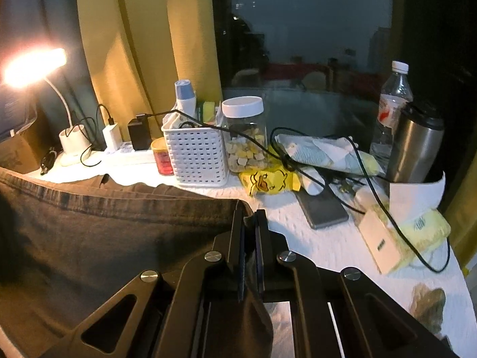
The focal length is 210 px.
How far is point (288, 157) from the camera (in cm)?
32.7
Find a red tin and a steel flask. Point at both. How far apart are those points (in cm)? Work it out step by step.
Red tin: at (162, 156), depth: about 37.5 cm
Steel flask: at (416, 146), depth: about 24.4 cm
Gap across the image: about 42.5 cm
Depth gap = 37.5 - 24.4 = 13.1 cm
Distance = sqrt(gap across the image^2 + depth gap^2) = sqrt(42.5^2 + 13.1^2) = 44.5 cm
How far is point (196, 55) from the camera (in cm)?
30.5
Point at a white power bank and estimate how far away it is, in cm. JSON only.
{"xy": [382, 241], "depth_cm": 20.5}
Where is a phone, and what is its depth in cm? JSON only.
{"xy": [321, 210], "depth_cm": 29.6}
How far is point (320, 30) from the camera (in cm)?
46.2
